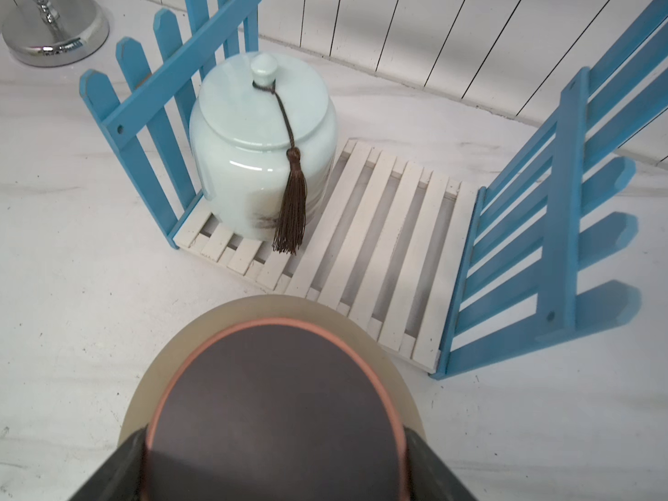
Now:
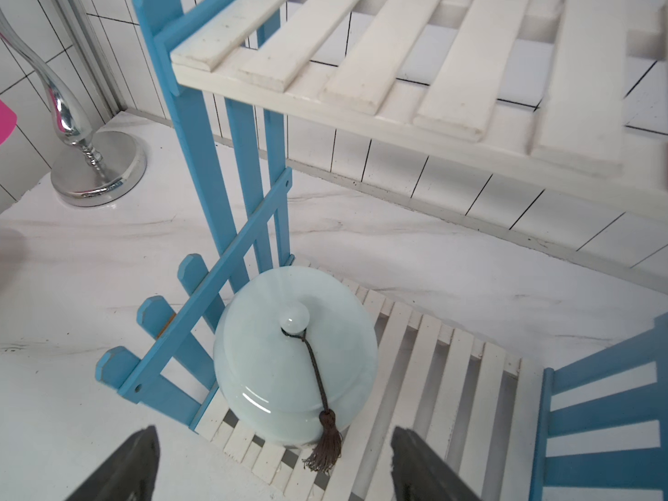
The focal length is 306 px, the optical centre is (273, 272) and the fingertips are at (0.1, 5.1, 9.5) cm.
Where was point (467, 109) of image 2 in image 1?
out of view
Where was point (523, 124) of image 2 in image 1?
out of view
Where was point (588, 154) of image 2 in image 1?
out of view
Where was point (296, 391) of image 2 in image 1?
[266, 130]
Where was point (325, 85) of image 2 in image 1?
out of view
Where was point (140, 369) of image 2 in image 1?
[120, 109]
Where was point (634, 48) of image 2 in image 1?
out of view
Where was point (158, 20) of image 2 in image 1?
out of view
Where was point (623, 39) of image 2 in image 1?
out of view
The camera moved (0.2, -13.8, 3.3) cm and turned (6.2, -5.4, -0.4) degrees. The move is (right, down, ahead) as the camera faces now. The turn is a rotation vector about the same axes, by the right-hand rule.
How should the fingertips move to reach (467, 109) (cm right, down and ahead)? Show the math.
Match in image 1: out of view, so can't triangulate
Estimated depth ≈ 9.2 cm
Right of the camera ≈ 5.9 cm
Down from the camera ≈ -4.6 cm
From the fingertips = (right, down, depth) − fingertips = (5.9, -4.6, 9.2) − (0.1, 5.1, 9.5) = (5.8, -9.7, -0.3) cm
Is that point where the fingertips would close? no
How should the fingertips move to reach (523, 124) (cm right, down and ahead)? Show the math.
Match in image 1: out of view, so can't triangulate
Estimated depth ≈ 9.0 cm
Right of the camera ≈ 7.4 cm
Down from the camera ≈ -4.1 cm
From the fingertips = (right, down, depth) − fingertips = (7.4, -4.1, 9.0) − (0.1, 5.1, 9.5) = (7.3, -9.2, -0.5) cm
Is that point where the fingertips would close? no
